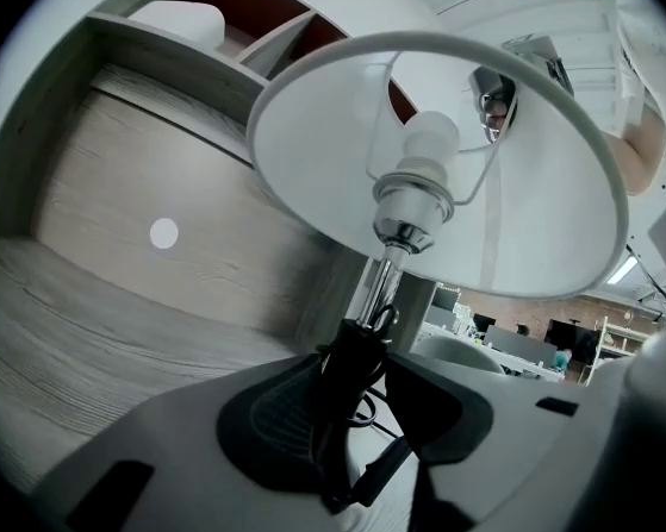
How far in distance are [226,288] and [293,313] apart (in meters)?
0.14

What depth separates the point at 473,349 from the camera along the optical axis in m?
0.35

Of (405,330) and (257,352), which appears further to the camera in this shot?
(405,330)

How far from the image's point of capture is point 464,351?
14.46 inches

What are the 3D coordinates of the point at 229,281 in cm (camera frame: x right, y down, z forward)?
(-18.4, 2.7, 29.9)

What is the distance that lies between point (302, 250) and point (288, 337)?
185mm

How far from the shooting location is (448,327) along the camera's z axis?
2005 millimetres

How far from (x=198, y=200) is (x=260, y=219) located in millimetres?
110

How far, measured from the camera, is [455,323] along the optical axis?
1980 millimetres

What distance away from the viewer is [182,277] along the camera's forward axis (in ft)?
0.84

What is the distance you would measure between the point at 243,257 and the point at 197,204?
120 mm

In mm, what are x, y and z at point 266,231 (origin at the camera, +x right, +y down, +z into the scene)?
(-123, -64, 323)

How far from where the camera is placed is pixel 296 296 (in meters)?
0.37

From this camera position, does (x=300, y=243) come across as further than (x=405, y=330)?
No

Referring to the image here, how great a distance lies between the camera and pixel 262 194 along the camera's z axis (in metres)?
0.31

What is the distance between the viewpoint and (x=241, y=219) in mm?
296

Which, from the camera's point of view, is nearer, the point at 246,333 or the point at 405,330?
the point at 246,333
